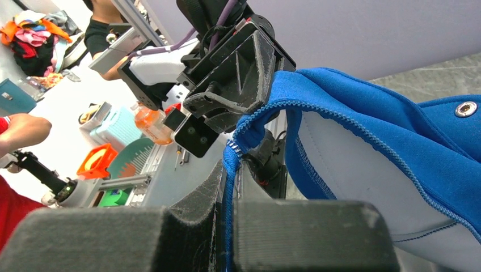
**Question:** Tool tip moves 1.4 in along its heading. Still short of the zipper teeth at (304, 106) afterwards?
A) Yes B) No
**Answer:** B

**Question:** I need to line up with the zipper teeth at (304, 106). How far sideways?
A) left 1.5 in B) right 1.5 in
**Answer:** B

